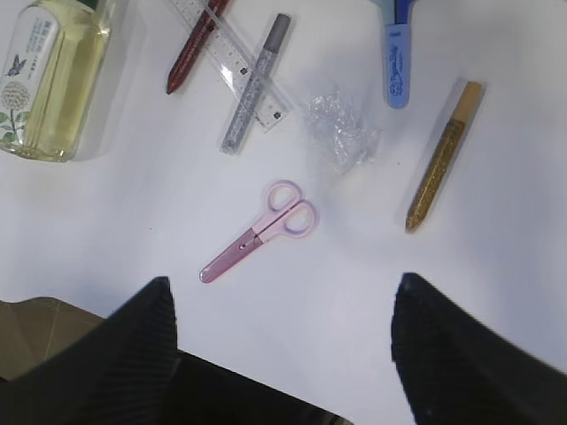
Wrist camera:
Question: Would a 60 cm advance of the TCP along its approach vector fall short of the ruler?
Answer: No

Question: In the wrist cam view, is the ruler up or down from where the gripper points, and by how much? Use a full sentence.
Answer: From the hand camera's perspective, the ruler is offset from the gripper centerline by 2 cm up.

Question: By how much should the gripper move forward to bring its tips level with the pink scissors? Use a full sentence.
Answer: The fingertips would draw even with the pink scissors after a forward move of 24 cm.

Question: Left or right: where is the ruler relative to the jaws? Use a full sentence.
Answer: The ruler lies to the gripper's left.

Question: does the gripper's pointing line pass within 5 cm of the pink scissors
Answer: No

